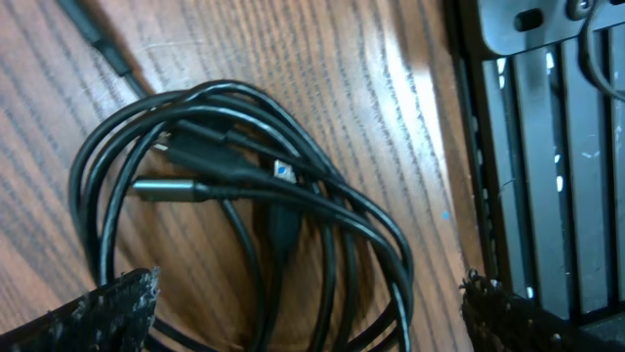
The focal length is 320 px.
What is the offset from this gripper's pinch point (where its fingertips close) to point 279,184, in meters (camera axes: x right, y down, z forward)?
(-0.012, -0.031, 0.026)

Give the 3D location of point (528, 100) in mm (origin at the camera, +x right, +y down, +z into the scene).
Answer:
(85, -30, 124)

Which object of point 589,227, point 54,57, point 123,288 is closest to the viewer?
point 123,288

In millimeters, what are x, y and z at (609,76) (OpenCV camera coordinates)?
(116, -39, 123)

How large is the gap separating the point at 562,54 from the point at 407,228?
0.306 feet

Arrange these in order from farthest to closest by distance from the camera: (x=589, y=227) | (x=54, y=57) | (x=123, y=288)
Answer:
(x=589, y=227), (x=54, y=57), (x=123, y=288)

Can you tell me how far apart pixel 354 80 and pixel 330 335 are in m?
0.123

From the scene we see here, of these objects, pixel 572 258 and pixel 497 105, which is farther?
pixel 572 258

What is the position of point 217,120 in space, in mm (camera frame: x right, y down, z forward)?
(-37, -21, 121)

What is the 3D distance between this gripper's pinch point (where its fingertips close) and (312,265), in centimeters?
5.4

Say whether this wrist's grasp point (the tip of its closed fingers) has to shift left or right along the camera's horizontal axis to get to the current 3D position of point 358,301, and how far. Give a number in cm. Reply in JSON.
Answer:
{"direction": "right", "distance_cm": 2.3}

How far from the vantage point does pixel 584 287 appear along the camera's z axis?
148mm

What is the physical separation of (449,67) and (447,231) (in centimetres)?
7.6

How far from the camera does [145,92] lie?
0.402 feet

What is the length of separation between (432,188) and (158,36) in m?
0.132

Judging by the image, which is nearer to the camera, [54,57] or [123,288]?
[123,288]

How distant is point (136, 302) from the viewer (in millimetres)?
83

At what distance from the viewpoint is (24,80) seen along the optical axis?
0.384 ft

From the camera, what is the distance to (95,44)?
0.365 feet

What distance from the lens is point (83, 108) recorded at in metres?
0.122

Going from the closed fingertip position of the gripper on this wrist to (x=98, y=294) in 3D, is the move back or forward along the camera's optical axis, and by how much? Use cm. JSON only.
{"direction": "back", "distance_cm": 2.0}

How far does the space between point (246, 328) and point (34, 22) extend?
0.150 metres

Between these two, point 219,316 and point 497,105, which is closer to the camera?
point 497,105

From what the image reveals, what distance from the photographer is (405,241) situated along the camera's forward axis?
5.63 inches

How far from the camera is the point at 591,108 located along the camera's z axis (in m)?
0.128

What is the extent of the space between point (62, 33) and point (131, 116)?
0.037m

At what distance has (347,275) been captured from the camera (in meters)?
0.148
